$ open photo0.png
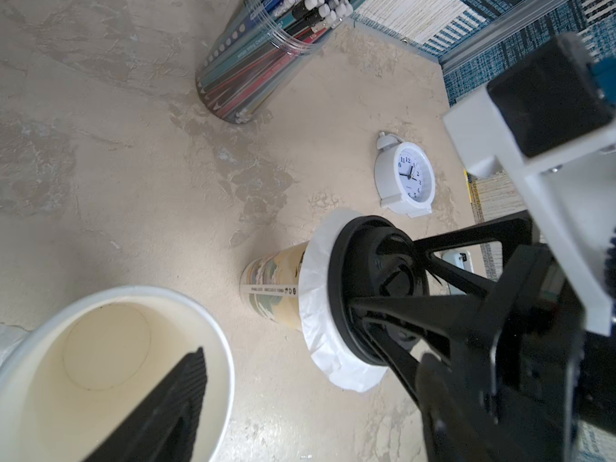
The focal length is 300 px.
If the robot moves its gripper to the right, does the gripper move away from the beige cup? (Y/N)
Y
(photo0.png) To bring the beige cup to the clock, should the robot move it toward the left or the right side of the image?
right
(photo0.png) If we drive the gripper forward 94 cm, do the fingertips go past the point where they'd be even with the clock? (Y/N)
Y
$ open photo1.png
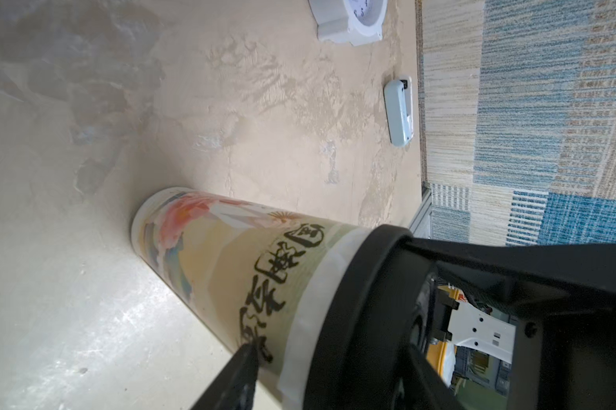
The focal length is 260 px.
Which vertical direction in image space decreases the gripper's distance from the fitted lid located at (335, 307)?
up
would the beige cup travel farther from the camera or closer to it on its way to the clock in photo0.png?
farther
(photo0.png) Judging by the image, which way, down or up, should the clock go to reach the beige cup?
down
